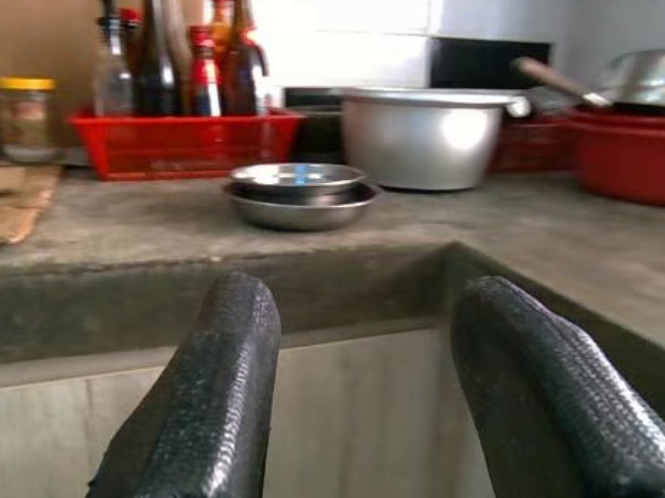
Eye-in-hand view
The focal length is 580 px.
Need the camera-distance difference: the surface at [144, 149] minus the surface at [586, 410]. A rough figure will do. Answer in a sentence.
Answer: Seen from the camera, the surface at [144, 149] lies further off than the surface at [586, 410] by about 70 cm.
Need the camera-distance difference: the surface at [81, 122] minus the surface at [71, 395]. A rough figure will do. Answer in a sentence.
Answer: Seen from the camera, the surface at [81, 122] lies further off than the surface at [71, 395] by about 24 cm.
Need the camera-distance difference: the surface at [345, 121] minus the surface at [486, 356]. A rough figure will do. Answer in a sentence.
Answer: Seen from the camera, the surface at [345, 121] lies further off than the surface at [486, 356] by about 68 cm.
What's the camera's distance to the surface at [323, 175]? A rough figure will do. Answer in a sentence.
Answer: Seen from the camera, the surface at [323, 175] lies at a depth of 66 cm.
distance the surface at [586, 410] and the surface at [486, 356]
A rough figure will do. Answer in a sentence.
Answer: A straight line from the surface at [586, 410] to the surface at [486, 356] would be 3 cm long.
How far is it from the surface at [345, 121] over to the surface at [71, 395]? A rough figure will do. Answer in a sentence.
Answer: From the surface at [345, 121] to the surface at [71, 395] it is 48 cm.
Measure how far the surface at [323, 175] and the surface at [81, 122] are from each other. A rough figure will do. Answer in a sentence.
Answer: The straight-line distance between the surface at [323, 175] and the surface at [81, 122] is 31 cm.
